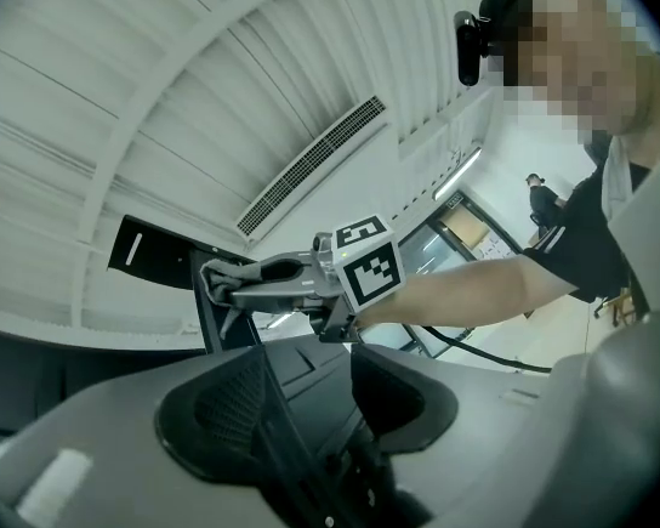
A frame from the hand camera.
What distance is point (187, 157) from the camera at in mm? Answer in JSON.

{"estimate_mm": 839}

What distance is point (433, 351) from the camera at in mm? Answer in JSON.

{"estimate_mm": 3110}

What distance is point (324, 140) from the camera at in mm? Answer in JSON.

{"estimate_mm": 1079}

What distance is point (170, 271) from the camera at in mm? Answer in JSON.

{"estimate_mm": 226}

What distance is point (188, 226) from the camera at in mm? Answer in JSON.

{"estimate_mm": 1208}

What distance is point (322, 245) from the camera at in mm? Answer in JSON.

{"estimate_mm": 215}

